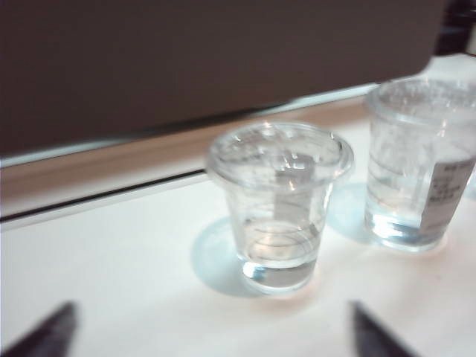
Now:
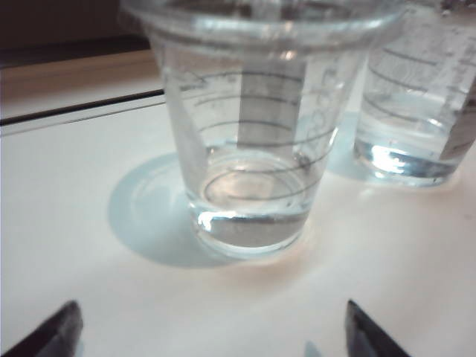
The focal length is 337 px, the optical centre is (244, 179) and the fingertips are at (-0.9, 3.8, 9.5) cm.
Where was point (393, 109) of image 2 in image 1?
[382, 197]
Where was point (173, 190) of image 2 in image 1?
[231, 243]
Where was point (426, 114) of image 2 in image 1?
[402, 203]
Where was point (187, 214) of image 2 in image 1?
[237, 262]
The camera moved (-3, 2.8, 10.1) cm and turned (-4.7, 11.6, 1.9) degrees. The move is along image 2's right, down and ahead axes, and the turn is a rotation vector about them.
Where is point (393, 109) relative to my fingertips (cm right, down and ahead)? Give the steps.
Same point in image 1: (382, 197)
Lens distortion: small
Without the rotation = (382, 197) rotated by (4.7, -11.6, -1.9) degrees = (307, 166)
Shift in x = 307 - 393 = -86 px
Pixels from centre = 307 - 244 = 63 px
Depth = (focal length · move right - pixels from centre · move ahead) / shift = (337 · (-3) - 63 · 10.1) / (-86) = (-1011 - 636.3) / (-86) = -1647.3 / (-86) = 19.2 cm
Right of the camera = (x - centre x) · depth / focal length = (393 - 244) · 19.2 / 337 = 8.5 cm
Down from the camera = (y - centre y) · depth / focal length = (109 - 179) · 19.2 / 337 = -4.0 cm
From the fingertips = (right, down, depth) - fingertips = (8.5, -4.0, 19.2) - (-0.9, 3.8, 9.5) = (9.4, -7.8, 9.7) cm
Between the fingers? no
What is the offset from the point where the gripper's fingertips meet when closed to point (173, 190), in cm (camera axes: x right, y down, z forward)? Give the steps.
Same point in image 1: (231, 243)
Lens distortion: small
Without the rotation = (231, 243) rotated by (4.7, -11.6, -1.9) degrees = (163, 218)
Shift in y = 218 - 190 = 28 px
Pixels from centre = 218 - 179 = 39 px
Depth = (focal length · move down - pixels from centre · move ahead) / shift = (337 · 2.8 - 39 · 10.1) / 28 = (943.6 - 393.9) / 28 = 549.7 / 28 = 19.6 cm
Right of the camera = (x - centre x) · depth / focal length = (173 - 244) · 19.6 / 337 = -4.1 cm
Down from the camera = (y - centre y) · depth / focal length = (190 - 179) · 19.6 / 337 = 0.6 cm
From the fingertips = (right, down, depth) - fingertips = (-4.1, 0.6, 19.6) - (-0.9, 3.8, 9.5) = (-3.2, -3.2, 10.1) cm
Between the fingers? no
